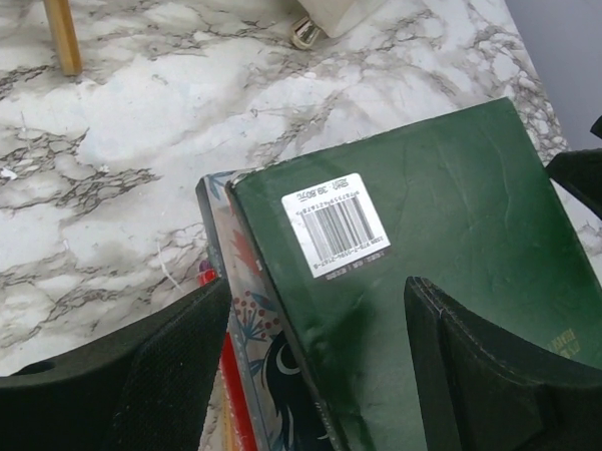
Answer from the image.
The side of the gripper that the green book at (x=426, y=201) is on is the right.
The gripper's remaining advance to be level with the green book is 0.045 m.
